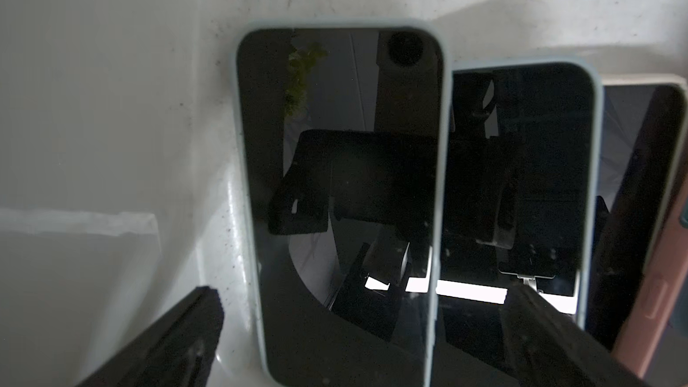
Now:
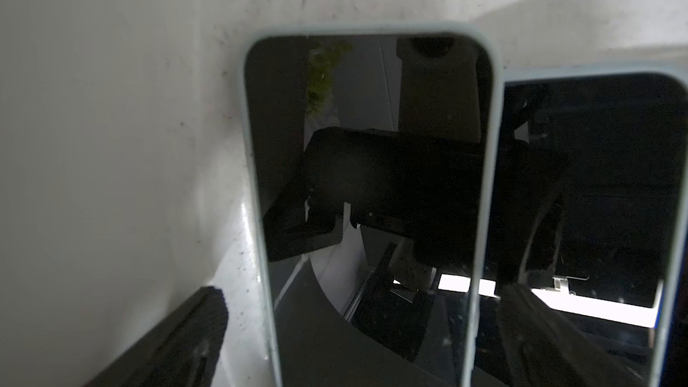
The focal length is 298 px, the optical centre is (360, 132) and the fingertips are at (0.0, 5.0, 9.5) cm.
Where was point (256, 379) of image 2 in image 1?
[239, 353]
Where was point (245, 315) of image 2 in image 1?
[230, 290]
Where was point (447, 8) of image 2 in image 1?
[409, 11]
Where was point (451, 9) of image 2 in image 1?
[413, 12]
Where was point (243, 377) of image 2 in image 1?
[228, 351]
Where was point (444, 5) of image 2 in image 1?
[407, 8]
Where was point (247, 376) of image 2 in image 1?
[231, 350]
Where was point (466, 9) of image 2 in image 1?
[425, 12]
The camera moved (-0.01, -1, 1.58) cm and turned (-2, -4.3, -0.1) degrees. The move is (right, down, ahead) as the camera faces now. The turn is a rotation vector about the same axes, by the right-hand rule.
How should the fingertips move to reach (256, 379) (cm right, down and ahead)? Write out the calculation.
Same point in image 1: (239, 353)
Lens distortion: small
With the camera's turn undone = (239, 353) rotated by (2, 4.3, 0.1) degrees = (267, 332)
Shift in y = 332 − 379 = -47 px
Pixels from centre = 332 − 132 = 200 px
Depth = (focal length × move down − pixels from centre × move ahead) ÷ shift = (298 × (-1) − 200 × 1.58) ÷ (-47) = (-298 − 316) ÷ (-47) = -614 ÷ (-47) = 13.1 cm
Right of the camera ≈ -4.6 cm
Down from the camera ≈ 10.2 cm
Offset = (right, down, depth) − fingertips = (-4.6, 10.2, 13.1) − (0.0, 5.0, 9.5) = (-4.6, 5.2, 3.6) cm
Between the fingers? no
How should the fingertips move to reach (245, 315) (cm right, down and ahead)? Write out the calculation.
Same point in image 1: (230, 290)
Lens distortion: small
With the camera's turn undone = (230, 290) rotated by (2, 4.3, 0.1) degrees = (258, 272)
Shift in y = 272 − 315 = -43 px
Pixels from centre = 272 − 132 = 140 px
Depth = (focal length × move down − pixels from centre × move ahead) ÷ shift = (298 × (-1) − 140 × 1.58) ÷ (-43) = (-298 − 221.2) ÷ (-43) = -519.2 ÷ (-43) = 12.1 cm
Right of the camera ≈ -4.7 cm
Down from the camera ≈ 7.0 cm
Offset = (right, down, depth) − fingertips = (-4.7, 7.0, 12.1) − (0.0, 5.0, 9.5) = (-4.7, 2.0, 2.6) cm
Between the fingers? no
